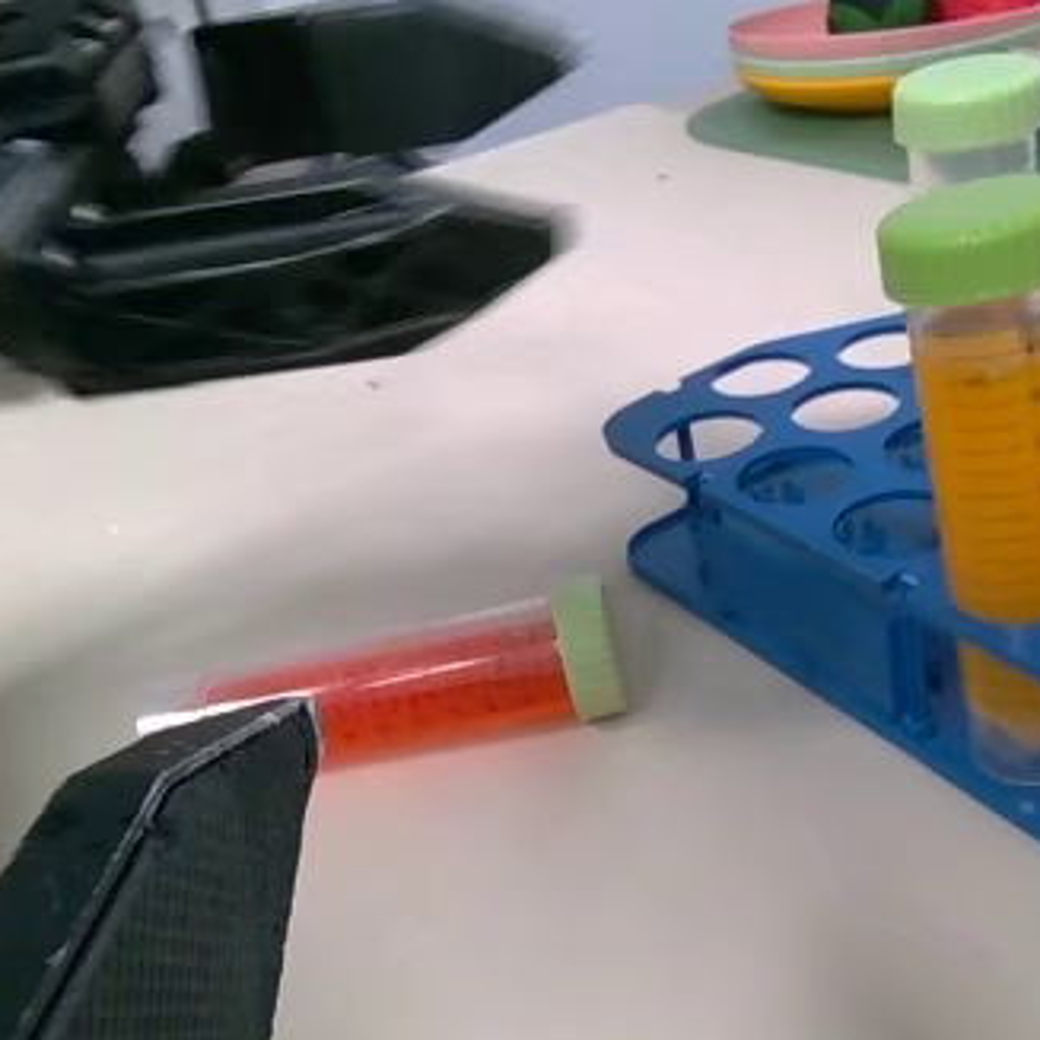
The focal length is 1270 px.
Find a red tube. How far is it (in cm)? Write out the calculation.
Location: (408, 691)
Edges: (398, 636), (430, 750)
Apparent span = √((430 - 398)² + (750 - 636)²) = 118 px
Physical span ≈ 2.8 cm
Distance from the camera = focal length · physical span / apparent span = 1270 · 2.8 / 118 = 30.1 cm
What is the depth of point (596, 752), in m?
0.295
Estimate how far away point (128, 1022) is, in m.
0.066
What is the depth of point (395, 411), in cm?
47.7
